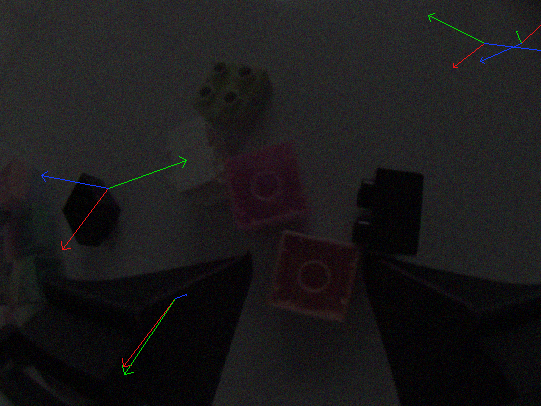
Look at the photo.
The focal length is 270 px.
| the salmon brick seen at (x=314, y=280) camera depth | 10.5cm |
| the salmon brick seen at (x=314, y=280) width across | 3.2cm |
